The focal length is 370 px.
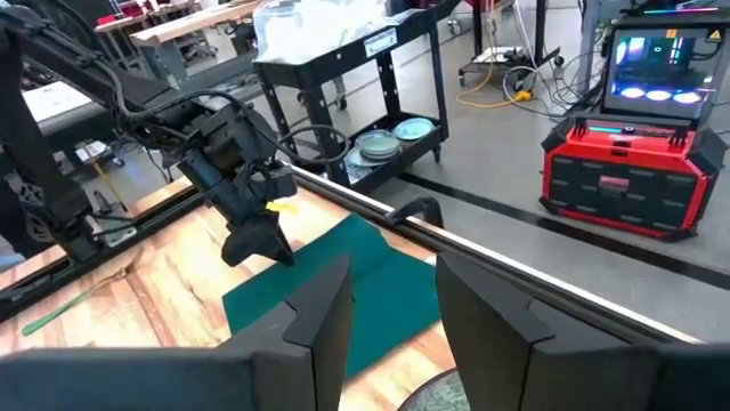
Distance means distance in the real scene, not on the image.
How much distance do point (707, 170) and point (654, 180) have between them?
0.459ft

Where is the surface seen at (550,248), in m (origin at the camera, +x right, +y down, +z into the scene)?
(0.770, 0.174, 1.510)

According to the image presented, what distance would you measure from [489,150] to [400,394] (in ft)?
6.78

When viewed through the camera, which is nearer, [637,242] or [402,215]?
[402,215]

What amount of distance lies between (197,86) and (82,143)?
1.76 metres

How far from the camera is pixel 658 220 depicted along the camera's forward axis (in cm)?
136.1

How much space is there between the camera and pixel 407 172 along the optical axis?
2.22 m

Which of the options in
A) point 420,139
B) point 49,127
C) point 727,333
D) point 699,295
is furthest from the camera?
point 420,139

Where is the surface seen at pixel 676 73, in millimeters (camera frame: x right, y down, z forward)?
(1631, -684, 1901)

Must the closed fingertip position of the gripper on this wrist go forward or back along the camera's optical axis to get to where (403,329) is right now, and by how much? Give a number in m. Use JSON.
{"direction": "forward", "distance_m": 0.310}

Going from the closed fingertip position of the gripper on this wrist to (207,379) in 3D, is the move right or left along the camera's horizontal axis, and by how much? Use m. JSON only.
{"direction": "left", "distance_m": 0.025}

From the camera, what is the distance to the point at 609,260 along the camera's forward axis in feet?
4.56

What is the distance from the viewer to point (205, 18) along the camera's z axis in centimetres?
240.6

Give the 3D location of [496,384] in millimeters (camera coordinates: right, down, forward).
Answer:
(26, 34, 70)

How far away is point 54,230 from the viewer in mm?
606

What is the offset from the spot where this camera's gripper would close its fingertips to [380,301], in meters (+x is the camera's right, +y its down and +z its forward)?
(0.012, 0.100, 0.349)

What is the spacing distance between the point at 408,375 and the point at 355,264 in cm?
18.1

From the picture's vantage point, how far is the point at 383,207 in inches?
23.25

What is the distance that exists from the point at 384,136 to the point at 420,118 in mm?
276

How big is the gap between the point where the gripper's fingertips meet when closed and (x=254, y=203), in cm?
39.8

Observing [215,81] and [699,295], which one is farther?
[215,81]

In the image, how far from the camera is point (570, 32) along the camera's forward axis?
10.920 feet

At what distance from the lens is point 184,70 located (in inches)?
98.65

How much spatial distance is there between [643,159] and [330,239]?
125.3cm

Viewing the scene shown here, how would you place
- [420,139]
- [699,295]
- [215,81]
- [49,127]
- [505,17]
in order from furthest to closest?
1. [505,17]
2. [215,81]
3. [420,139]
4. [699,295]
5. [49,127]

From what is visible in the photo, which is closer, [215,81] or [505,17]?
[215,81]

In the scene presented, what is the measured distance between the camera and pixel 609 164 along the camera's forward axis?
1.35 metres
